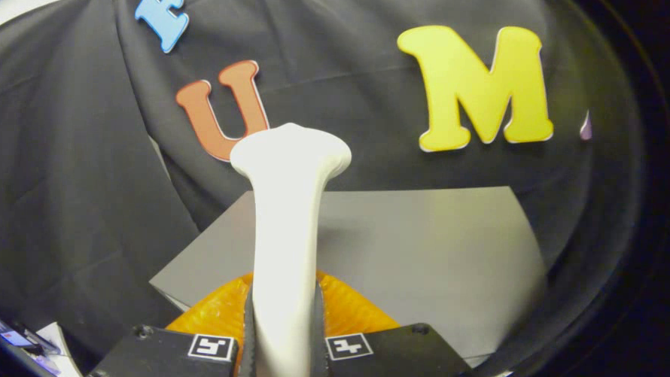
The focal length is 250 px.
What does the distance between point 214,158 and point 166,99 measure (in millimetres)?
264

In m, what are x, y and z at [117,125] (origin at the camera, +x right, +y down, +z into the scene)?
(-0.661, -0.230, 0.520)

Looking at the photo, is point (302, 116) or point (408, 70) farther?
point (302, 116)

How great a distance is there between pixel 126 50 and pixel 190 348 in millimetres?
926

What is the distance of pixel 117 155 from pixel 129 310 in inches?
26.00

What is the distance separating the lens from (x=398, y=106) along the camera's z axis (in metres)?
0.466

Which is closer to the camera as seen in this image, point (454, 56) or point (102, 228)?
point (454, 56)

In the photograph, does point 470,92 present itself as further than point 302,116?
No

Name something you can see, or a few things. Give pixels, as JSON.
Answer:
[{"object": "white garment steamer", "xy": [287, 233]}]

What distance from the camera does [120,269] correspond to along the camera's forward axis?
55.3 cm

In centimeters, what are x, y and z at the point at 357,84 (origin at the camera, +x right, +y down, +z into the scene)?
(5.6, -23.9, 46.0)

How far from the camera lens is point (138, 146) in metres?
0.601

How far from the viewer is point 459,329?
0.158 m

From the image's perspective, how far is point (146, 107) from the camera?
55.2 centimetres

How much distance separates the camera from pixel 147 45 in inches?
18.11

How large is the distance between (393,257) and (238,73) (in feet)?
1.757

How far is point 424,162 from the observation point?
0.519 metres

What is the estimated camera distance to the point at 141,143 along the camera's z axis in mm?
607
